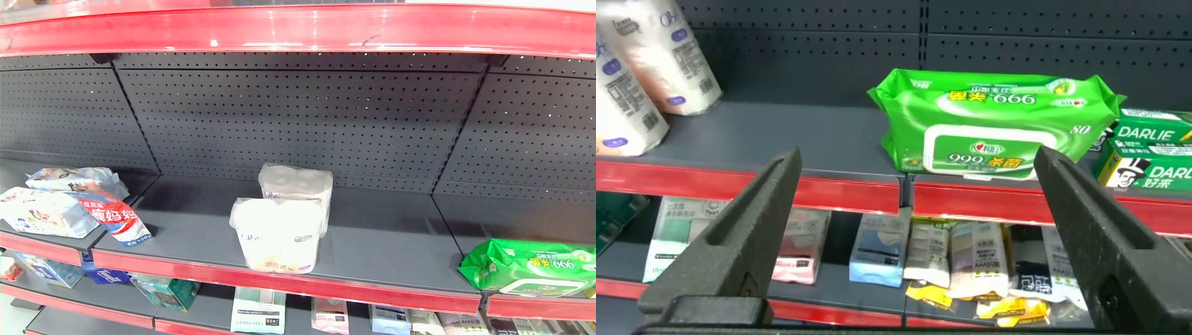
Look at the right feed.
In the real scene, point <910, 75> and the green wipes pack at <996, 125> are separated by 9.6 centimetres, point to point.
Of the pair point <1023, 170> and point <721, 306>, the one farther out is point <1023, 170>.
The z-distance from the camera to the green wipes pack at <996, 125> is 26.1 centimetres.
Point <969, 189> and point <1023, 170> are 5.8 centimetres apart.
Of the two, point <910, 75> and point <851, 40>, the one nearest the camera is point <910, 75>.
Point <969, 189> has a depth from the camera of 32.8 centimetres.
